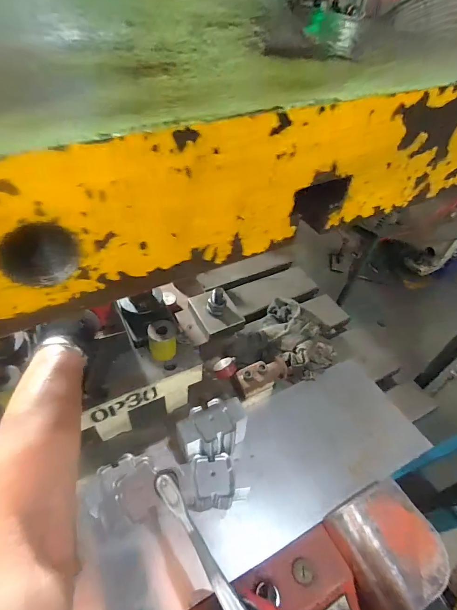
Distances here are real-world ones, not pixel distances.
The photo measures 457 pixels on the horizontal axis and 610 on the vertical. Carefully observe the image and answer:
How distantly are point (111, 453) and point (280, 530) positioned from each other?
294 millimetres

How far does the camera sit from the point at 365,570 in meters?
0.46

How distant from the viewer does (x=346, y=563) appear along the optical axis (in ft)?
1.54

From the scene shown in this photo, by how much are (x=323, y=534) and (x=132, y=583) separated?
273mm

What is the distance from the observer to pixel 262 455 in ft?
1.82

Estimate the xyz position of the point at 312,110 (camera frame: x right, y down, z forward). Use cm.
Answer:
(3.7, -8.7, 15.4)

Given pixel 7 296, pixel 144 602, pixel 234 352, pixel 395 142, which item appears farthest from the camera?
pixel 234 352

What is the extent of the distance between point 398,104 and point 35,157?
0.17 metres

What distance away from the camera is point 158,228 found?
154mm

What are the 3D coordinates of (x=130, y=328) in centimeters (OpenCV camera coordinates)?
(-15.8, 3.7, 51.8)

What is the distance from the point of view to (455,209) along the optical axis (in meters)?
1.90

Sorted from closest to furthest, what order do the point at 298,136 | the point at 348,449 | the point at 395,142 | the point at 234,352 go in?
1. the point at 298,136
2. the point at 395,142
3. the point at 348,449
4. the point at 234,352

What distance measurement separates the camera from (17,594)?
0.610 feet

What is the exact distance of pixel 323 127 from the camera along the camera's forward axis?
163mm

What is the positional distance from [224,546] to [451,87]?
0.56m

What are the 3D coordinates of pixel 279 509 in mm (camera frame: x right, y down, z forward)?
(76, 315, 520)

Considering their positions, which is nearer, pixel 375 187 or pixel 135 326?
pixel 375 187

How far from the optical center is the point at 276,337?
0.67m

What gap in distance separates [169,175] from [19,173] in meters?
0.06

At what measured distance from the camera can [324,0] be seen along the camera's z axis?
66.2cm

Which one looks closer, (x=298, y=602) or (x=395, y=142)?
(x=395, y=142)

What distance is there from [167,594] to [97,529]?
126 mm

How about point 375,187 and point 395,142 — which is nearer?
point 395,142
